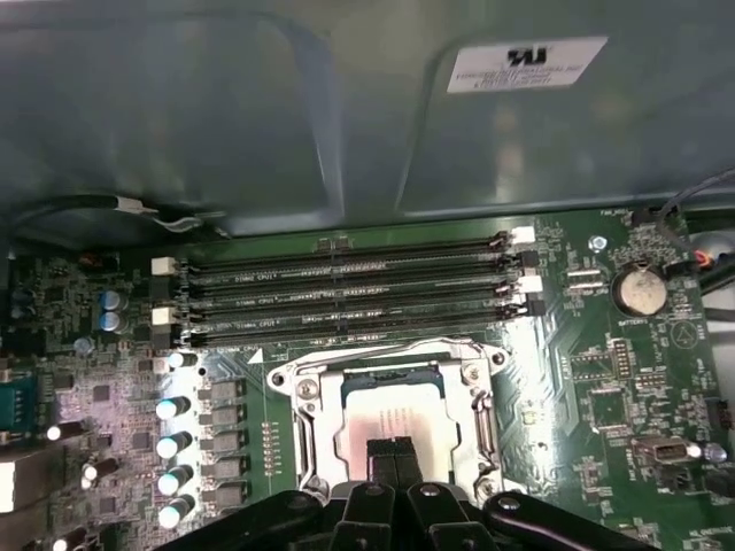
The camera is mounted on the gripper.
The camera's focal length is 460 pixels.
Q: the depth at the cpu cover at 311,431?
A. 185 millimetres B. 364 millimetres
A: A. 185 millimetres
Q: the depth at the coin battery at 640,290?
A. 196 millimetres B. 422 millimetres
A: A. 196 millimetres
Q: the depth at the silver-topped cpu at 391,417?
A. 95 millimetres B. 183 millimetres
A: B. 183 millimetres
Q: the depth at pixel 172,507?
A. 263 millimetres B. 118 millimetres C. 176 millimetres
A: C. 176 millimetres
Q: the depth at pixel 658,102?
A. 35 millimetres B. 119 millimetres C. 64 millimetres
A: B. 119 millimetres
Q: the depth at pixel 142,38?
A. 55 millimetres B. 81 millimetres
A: B. 81 millimetres
